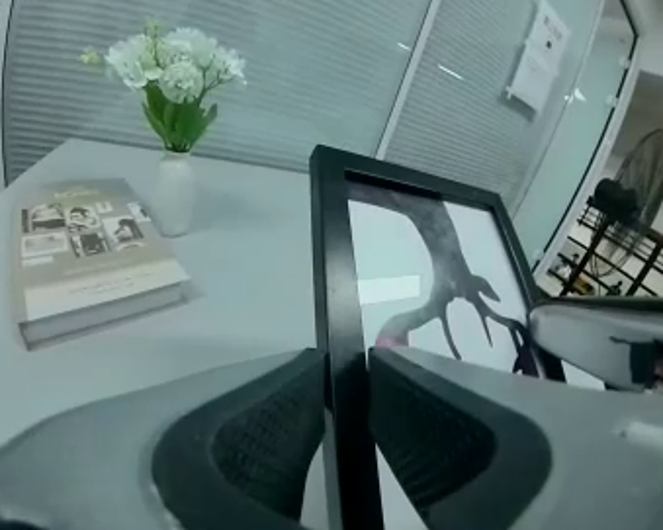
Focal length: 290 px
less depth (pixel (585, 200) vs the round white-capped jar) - round white-capped jar not found
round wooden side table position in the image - not visible
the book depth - 27.4 centimetres
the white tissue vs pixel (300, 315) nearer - no white tissue in view
